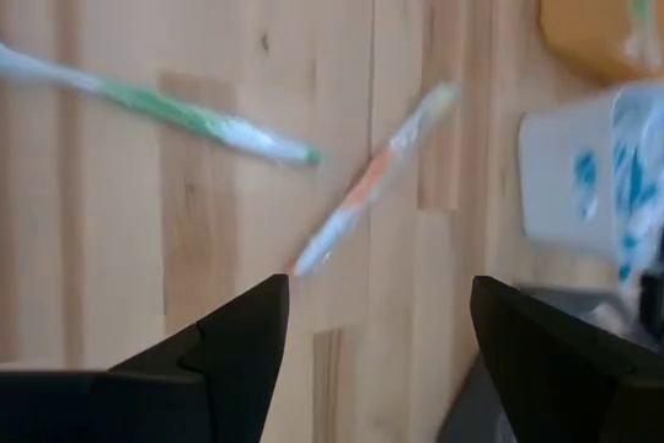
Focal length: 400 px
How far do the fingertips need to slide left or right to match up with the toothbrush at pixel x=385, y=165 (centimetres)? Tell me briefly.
Something like 1.8 cm right.
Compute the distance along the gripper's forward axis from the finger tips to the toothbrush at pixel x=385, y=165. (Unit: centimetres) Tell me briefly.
Something like 18.0 cm.
